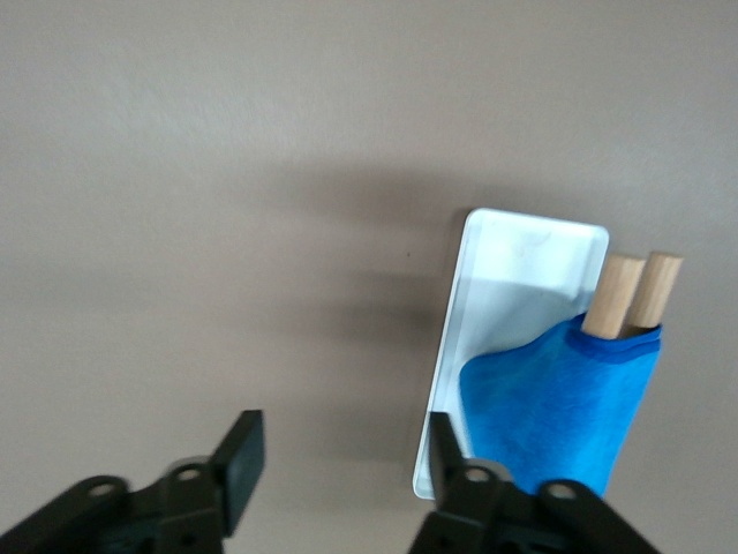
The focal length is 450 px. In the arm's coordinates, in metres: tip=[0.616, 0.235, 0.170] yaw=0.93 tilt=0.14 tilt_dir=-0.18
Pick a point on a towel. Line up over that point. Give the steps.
Towel: at (551, 403)
Spot straight below the gripper: (343, 315)
Gap right in the image ≈ 0.103 m
Gap up in the image ≈ -0.012 m
Image right, in the arm's axes = (cos(yaw), sin(yaw)) = (cos(0.93), sin(0.93)) = (0.598, 0.802)
Image up, in the arm's axes = (-sin(yaw), cos(yaw)) = (-0.802, 0.598)
Move = gap right · image right + gap up · image up = 0.103 · (0.598, 0.802) + (-0.012) · (-0.802, 0.598) = (0.071, 0.075) m
New position = tip + move = (0.616, 0.235) + (0.071, 0.075) = (0.687, 0.310) m
Distance to move = √(0.071² + 0.075²) = 0.103 m
Lined up before moving (within 0.02 m)? 0.103 ≥ 0.02, so no
